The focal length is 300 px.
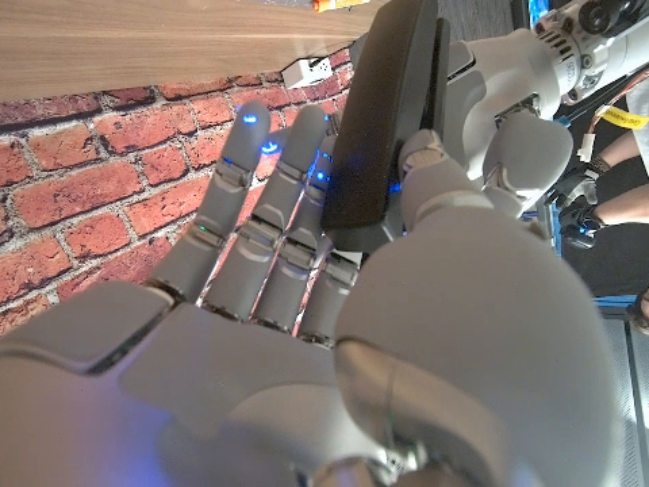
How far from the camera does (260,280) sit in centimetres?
10.9

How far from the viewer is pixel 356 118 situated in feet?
0.433

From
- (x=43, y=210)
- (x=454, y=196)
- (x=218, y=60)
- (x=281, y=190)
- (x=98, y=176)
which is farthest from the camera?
(x=218, y=60)

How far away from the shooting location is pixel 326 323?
0.121m

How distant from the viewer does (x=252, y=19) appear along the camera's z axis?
19.05 inches

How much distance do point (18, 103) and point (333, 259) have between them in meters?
0.564

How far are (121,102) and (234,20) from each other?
24.0 centimetres

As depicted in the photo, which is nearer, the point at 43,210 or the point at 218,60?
the point at 43,210

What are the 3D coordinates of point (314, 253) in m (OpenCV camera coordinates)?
(-0.005, 0.004, 0.125)

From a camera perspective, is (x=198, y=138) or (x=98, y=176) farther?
(x=198, y=138)

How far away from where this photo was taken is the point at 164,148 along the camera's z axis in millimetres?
553

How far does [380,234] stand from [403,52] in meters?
0.074

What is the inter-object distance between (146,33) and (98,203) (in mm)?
251

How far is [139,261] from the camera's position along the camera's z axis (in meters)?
0.502

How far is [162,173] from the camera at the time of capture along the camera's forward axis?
0.547m

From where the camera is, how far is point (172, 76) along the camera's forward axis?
21.53 inches

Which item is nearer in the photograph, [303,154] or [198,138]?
[303,154]

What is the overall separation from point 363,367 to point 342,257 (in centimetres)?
7.9

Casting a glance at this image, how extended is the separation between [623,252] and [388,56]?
8.202 ft

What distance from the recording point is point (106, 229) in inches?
18.42

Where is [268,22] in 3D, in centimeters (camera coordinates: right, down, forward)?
(-9.8, -34.6, 51.7)

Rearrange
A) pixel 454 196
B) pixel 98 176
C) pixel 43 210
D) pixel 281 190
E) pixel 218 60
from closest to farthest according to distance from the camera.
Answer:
pixel 454 196 → pixel 281 190 → pixel 43 210 → pixel 98 176 → pixel 218 60

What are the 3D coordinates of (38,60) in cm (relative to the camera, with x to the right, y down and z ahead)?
(-35.4, -20.9, 34.6)
